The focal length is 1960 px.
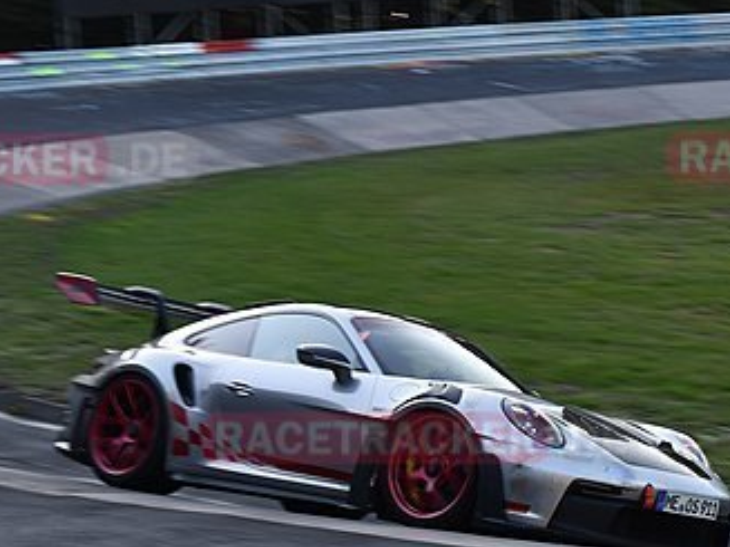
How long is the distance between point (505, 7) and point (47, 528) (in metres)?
31.6

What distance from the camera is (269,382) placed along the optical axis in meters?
10.6

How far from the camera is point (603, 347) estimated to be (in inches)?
597

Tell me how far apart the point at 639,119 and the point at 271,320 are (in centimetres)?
2204

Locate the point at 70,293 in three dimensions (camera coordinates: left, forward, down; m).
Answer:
(1.76, 11.76, 0.12)

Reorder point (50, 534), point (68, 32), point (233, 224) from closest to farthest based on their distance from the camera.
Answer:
point (50, 534)
point (233, 224)
point (68, 32)

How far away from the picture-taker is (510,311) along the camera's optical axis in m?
16.7

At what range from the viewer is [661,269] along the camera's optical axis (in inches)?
742

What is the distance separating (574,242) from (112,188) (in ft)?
27.0

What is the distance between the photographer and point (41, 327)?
1682 centimetres

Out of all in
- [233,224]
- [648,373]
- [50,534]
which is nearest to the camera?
[50,534]

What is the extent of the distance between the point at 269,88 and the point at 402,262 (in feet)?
49.8

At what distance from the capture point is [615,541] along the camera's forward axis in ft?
31.9

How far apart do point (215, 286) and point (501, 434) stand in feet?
28.0

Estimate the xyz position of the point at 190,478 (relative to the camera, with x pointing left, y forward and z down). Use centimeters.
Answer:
(96, 1085, 113)

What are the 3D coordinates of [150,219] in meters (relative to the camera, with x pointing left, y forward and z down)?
(2.52, 23.14, -0.63)

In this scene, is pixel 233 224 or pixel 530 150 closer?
pixel 233 224

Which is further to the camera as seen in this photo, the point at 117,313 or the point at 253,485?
the point at 117,313

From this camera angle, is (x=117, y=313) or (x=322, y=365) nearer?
(x=322, y=365)

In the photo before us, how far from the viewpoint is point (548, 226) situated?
71.2 ft

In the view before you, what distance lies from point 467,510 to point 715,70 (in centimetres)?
2714

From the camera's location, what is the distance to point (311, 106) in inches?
1272

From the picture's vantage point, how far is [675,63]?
36674 millimetres
